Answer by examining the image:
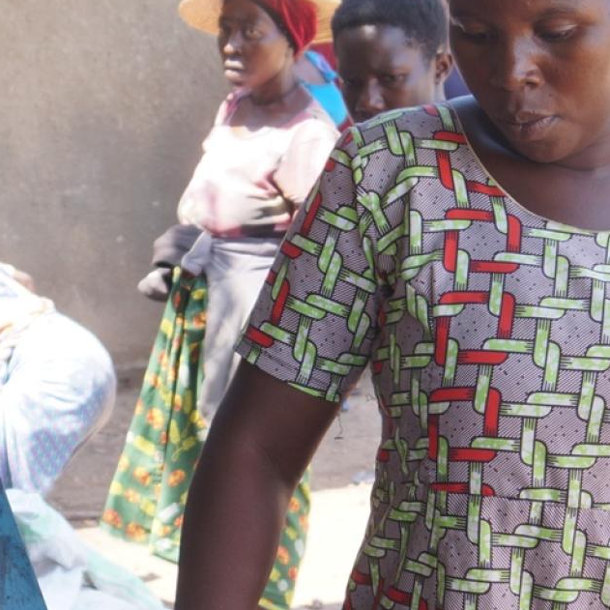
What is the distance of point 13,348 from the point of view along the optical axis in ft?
13.9

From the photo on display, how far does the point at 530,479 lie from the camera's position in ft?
4.63

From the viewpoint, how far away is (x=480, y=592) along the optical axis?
4.66 ft

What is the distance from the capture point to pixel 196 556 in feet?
5.01

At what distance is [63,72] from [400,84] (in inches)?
105

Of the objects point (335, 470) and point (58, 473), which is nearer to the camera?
point (58, 473)

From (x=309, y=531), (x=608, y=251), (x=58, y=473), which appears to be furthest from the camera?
(x=309, y=531)

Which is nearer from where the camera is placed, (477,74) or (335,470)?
(477,74)

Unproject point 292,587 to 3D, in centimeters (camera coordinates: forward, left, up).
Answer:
(427, 4, -82)

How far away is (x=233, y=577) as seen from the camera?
59.6 inches

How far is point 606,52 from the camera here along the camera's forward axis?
1434 mm

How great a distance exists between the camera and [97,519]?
540cm

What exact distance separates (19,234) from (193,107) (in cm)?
106

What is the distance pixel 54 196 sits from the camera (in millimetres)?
6401

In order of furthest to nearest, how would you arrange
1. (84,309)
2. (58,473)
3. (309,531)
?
(84,309) > (309,531) > (58,473)

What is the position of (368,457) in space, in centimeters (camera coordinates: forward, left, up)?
(641, -28, -67)

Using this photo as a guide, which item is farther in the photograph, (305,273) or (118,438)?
(118,438)

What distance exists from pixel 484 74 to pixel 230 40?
3.53 m

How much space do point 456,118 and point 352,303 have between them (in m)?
0.23

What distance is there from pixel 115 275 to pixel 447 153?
17.4 feet

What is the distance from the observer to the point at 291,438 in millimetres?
1538

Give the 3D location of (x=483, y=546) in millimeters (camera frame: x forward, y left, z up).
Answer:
(1418, -173, -234)

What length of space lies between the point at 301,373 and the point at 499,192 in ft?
0.89
